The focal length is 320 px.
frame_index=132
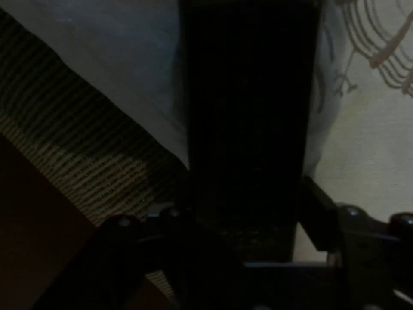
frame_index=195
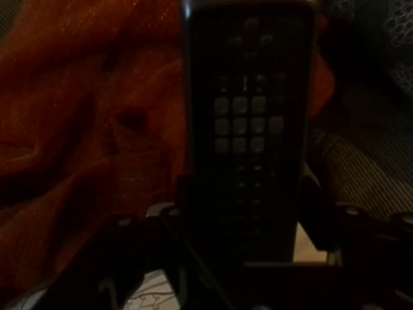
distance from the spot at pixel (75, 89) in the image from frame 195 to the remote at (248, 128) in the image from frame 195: 9.4 inches
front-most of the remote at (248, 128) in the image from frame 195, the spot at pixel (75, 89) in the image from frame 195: The remote at (248, 128) in the image from frame 195
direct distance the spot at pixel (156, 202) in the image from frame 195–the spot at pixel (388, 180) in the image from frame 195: 13.3 inches
